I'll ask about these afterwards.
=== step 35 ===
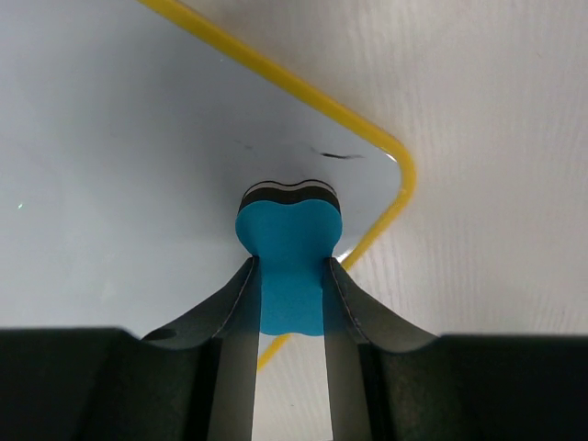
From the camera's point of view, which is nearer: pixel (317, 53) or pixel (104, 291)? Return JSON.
{"result": "pixel (317, 53)"}
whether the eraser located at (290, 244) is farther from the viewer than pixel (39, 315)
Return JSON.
{"result": false}
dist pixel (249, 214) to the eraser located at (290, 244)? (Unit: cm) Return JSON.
{"result_cm": 1.9}
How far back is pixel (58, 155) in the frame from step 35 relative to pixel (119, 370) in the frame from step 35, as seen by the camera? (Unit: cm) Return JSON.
{"result_cm": 10.6}
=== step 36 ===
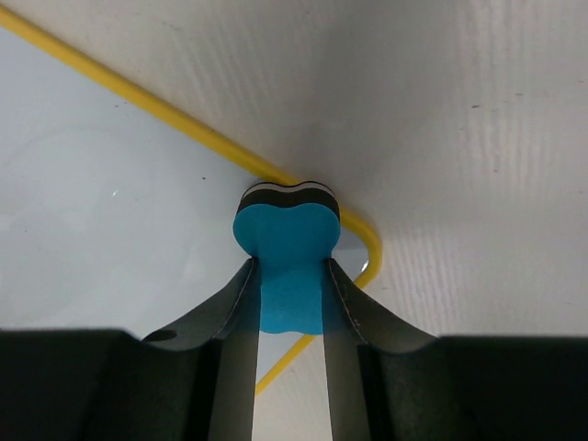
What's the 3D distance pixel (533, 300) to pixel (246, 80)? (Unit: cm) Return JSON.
{"result_cm": 14.7}
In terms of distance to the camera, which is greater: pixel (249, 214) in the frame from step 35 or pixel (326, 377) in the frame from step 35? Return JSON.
{"result": "pixel (326, 377) in the frame from step 35"}
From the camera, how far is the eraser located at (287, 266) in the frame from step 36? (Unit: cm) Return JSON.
{"result_cm": 14.2}
